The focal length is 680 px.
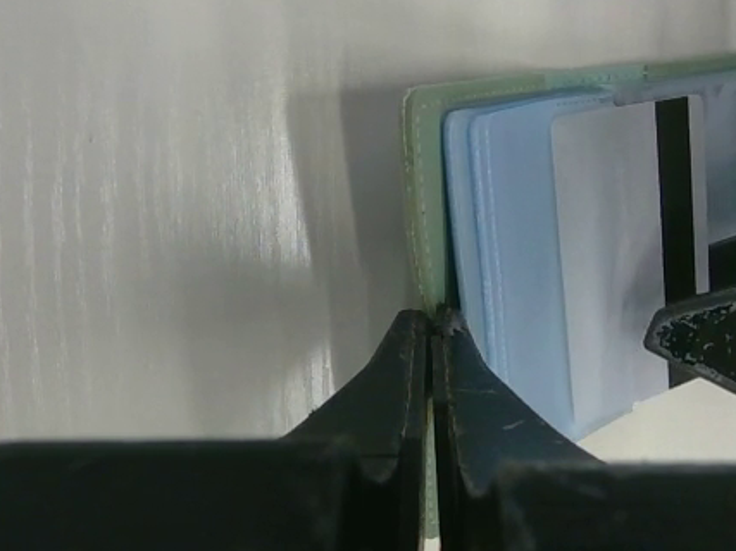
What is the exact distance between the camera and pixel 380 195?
16.1 cm

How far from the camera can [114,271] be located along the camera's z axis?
5.41 inches

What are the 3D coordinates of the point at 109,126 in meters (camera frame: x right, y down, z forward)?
(-0.049, -0.029, 0.132)

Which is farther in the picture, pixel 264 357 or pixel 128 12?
pixel 264 357

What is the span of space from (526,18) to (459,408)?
0.122 meters

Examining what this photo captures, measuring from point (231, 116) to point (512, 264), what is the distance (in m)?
0.069

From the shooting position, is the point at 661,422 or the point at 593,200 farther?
the point at 661,422

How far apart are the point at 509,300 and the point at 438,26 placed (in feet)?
0.225

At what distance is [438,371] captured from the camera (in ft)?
0.347

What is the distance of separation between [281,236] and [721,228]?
0.130 meters

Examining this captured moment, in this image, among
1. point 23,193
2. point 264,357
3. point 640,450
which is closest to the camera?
point 23,193

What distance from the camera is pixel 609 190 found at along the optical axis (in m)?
0.164

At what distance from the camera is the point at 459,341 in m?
0.119

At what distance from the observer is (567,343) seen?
165mm

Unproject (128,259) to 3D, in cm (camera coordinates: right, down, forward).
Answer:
(-4.7, -0.3, 13.8)

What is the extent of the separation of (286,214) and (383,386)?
64mm

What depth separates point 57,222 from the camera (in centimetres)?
13.1

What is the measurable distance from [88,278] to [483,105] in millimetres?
88

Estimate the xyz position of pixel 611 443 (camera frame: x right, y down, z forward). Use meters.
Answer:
(0.078, 0.054, 0.212)

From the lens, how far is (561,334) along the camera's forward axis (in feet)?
0.535

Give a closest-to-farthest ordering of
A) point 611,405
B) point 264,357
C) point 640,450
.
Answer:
1. point 264,357
2. point 611,405
3. point 640,450

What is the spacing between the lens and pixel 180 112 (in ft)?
0.451

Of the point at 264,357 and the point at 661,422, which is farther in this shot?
the point at 661,422
